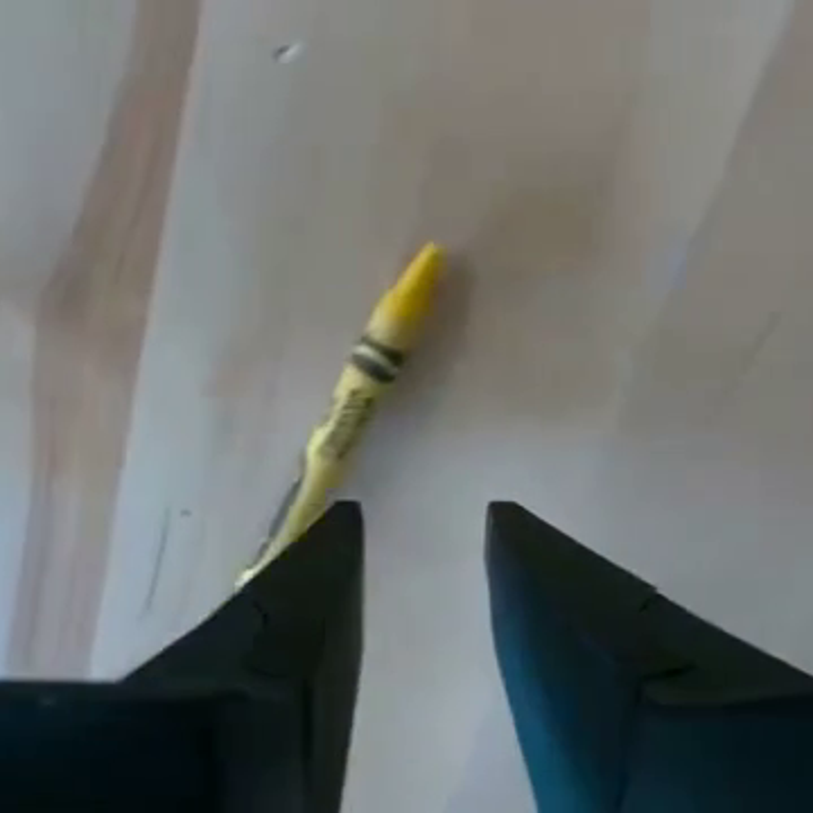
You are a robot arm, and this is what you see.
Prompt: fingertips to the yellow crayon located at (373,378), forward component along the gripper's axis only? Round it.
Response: 3 cm.

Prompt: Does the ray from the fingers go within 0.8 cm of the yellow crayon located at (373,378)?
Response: No.

